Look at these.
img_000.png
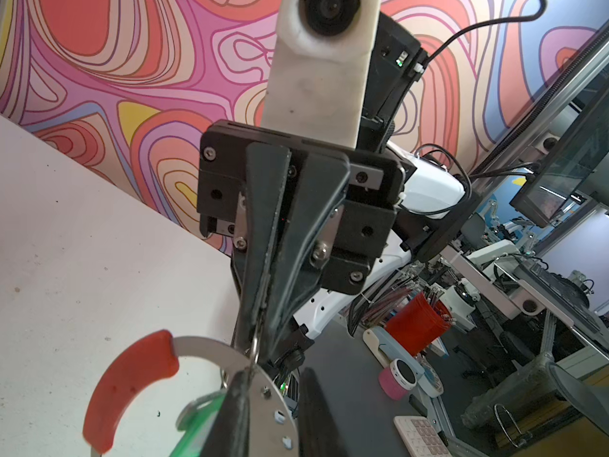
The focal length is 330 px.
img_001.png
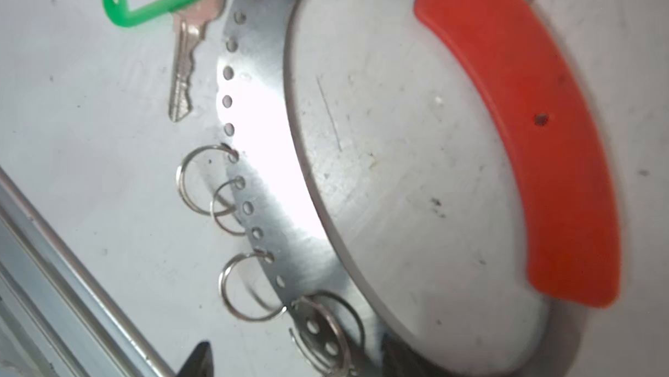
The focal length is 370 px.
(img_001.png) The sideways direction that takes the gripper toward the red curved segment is right.
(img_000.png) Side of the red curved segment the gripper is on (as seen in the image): right
